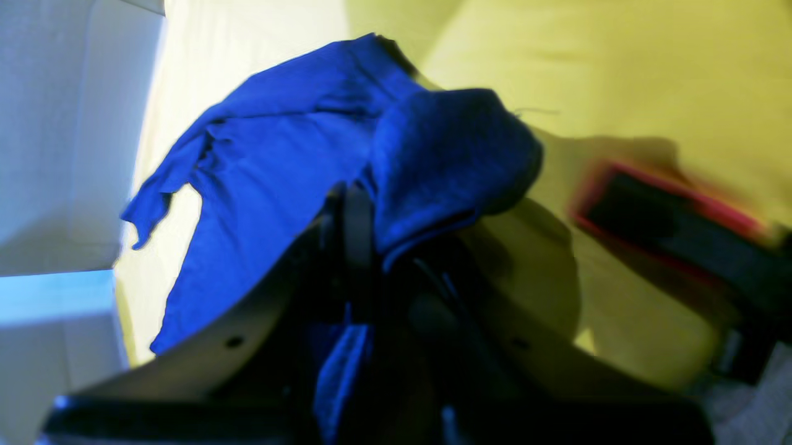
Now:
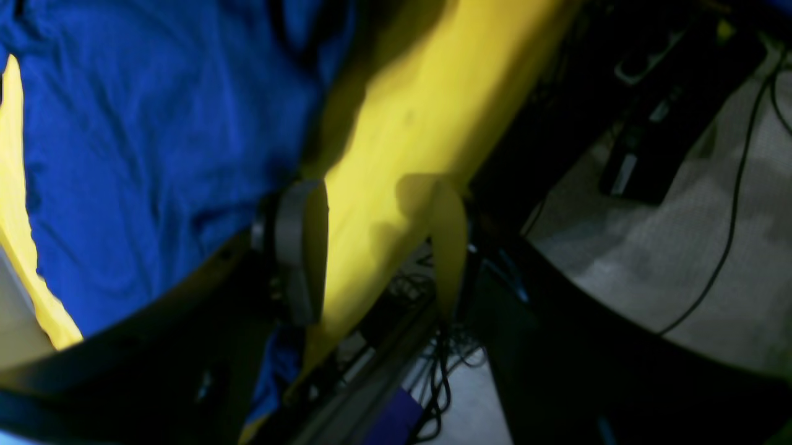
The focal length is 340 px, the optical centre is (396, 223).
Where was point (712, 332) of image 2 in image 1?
out of view
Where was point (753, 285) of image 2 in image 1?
out of view
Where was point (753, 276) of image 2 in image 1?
out of view
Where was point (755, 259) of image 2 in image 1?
out of view
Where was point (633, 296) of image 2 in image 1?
out of view
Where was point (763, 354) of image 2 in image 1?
out of view
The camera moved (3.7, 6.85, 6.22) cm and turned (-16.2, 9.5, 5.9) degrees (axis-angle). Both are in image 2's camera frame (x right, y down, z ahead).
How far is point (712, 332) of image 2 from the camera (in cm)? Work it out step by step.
In image 1: out of view, so can't triangulate
Estimated depth ≈ 75.9 cm
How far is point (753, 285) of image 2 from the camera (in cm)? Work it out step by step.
In image 1: out of view, so can't triangulate
Estimated depth ≈ 70.4 cm
